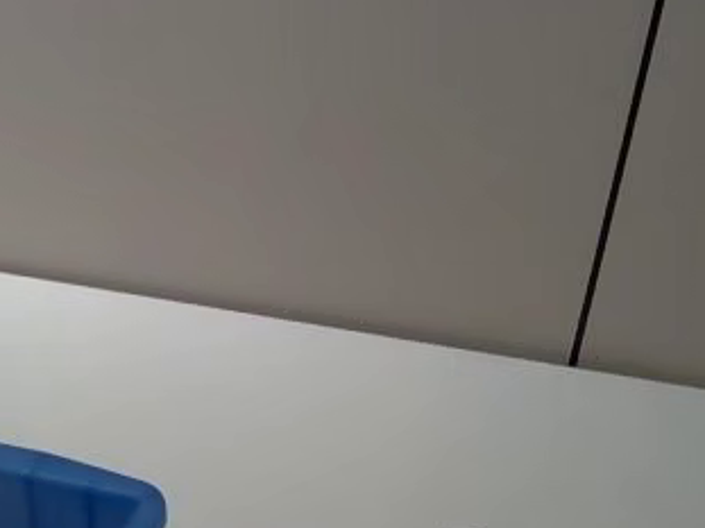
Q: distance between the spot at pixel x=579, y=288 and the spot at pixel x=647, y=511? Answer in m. 0.141m.
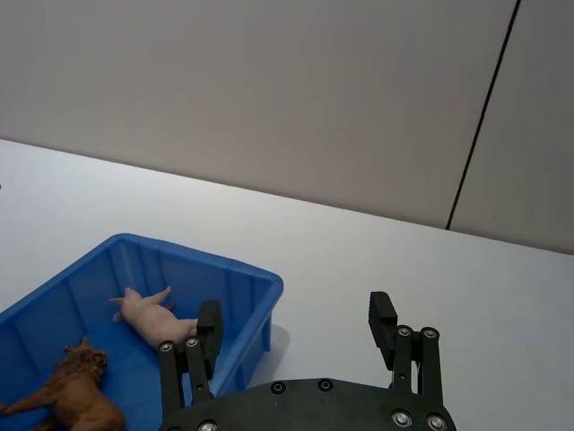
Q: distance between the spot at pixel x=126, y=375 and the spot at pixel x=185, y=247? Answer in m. 0.117m.
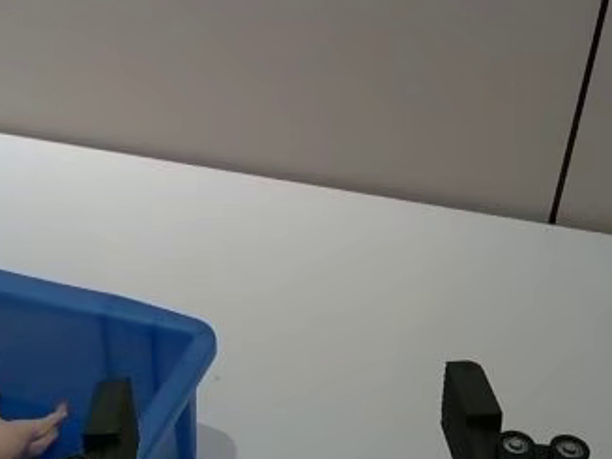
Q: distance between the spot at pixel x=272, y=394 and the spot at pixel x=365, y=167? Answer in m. 0.224m.
